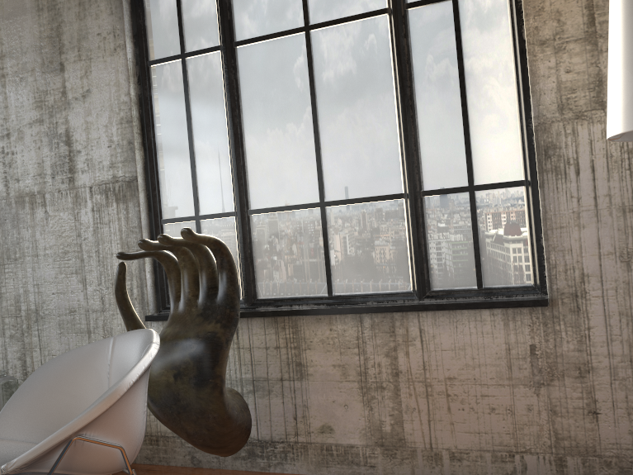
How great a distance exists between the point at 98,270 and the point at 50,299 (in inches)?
19.0

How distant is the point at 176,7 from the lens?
15.4 ft

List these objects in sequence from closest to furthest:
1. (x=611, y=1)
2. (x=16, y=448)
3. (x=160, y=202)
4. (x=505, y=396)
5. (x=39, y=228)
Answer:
1. (x=611, y=1)
2. (x=16, y=448)
3. (x=505, y=396)
4. (x=160, y=202)
5. (x=39, y=228)

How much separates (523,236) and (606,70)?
2.99 ft

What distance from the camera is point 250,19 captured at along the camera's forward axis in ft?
14.6

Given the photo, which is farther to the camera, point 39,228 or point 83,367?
point 39,228

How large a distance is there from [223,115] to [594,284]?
2.41 metres

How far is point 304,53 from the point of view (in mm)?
4314

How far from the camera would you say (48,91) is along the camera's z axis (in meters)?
5.06

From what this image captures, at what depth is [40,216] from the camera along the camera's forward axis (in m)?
5.14

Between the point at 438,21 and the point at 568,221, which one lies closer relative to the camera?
the point at 568,221

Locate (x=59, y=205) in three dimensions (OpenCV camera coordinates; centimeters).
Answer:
(-176, -22, 506)

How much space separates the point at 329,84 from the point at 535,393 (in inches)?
80.7

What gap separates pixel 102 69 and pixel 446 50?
2.30 m

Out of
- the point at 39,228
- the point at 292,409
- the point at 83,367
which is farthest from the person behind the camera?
the point at 39,228

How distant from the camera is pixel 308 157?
433 cm

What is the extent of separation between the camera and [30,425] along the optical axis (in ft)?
10.8

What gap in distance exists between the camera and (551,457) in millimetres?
3676

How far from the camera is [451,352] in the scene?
3.89m

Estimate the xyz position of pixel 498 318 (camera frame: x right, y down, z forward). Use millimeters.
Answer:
(940, 418, 3768)

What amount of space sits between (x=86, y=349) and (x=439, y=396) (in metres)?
1.84

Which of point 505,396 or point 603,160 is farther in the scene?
point 505,396

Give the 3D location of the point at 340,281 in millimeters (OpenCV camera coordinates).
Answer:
(140, 255, 4267)
